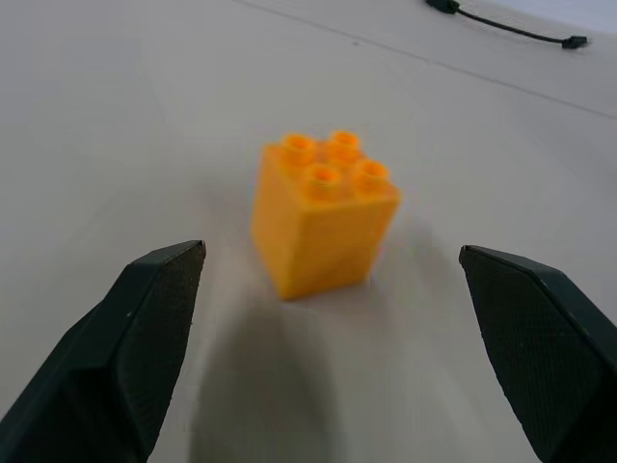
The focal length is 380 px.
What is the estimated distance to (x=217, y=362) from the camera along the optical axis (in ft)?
0.324

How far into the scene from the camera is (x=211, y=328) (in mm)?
105

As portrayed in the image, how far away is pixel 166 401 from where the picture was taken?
7.2 cm

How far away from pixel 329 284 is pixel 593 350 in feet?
0.232

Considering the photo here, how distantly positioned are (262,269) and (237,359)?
0.030 meters

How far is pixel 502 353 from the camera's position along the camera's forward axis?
3.14 inches

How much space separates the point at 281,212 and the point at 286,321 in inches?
1.25

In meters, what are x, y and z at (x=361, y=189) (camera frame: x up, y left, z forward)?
(0.012, -0.014, 0.104)

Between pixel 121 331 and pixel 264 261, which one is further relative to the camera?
pixel 264 261

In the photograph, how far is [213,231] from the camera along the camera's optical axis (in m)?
0.124

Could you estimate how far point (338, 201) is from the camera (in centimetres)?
10.0

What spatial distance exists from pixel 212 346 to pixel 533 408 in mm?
74

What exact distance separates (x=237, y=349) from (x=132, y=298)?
1.73 inches

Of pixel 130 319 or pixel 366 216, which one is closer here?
pixel 130 319

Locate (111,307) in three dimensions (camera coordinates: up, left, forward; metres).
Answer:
(-0.013, 0.033, 0.063)

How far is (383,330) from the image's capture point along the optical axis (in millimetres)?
111

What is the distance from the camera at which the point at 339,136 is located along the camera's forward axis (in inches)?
4.71

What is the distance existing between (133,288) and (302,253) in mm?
49

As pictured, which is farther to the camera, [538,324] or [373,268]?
[373,268]

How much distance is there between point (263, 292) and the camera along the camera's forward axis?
11.6cm

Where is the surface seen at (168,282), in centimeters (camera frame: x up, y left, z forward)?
(-1.0, 2.8, 7.5)
